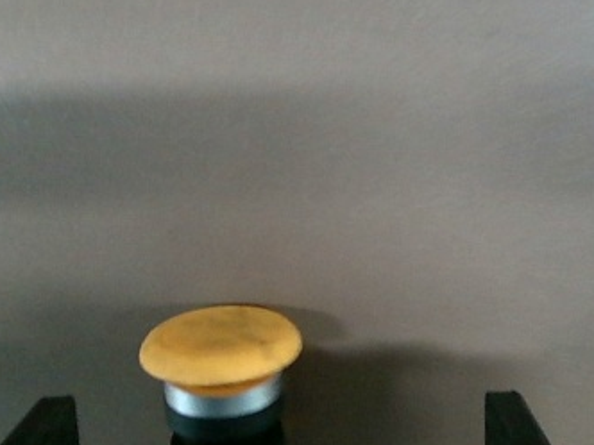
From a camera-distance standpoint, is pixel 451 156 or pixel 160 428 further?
pixel 160 428

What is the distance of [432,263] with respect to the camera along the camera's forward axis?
181 mm

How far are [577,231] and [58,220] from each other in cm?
14.0

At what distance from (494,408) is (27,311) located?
0.443 feet

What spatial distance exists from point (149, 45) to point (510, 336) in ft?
0.40

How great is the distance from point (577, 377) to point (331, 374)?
6.4 cm

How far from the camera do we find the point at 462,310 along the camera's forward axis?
18.3cm

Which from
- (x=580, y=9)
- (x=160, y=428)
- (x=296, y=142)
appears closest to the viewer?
(x=580, y=9)

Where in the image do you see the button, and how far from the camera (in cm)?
(220,438), 17.1 cm

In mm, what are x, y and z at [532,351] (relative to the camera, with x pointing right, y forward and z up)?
(62, 182, -33)

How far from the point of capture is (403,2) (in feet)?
0.55

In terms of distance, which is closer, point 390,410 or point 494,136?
point 494,136

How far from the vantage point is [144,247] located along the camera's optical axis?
0.20m

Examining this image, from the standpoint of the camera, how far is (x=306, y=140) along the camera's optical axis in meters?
0.18

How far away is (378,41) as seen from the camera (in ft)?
0.56

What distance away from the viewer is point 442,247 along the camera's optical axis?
18.0cm

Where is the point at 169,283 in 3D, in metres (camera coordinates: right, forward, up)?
(-0.035, 0.196, -0.016)

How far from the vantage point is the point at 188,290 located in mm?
196
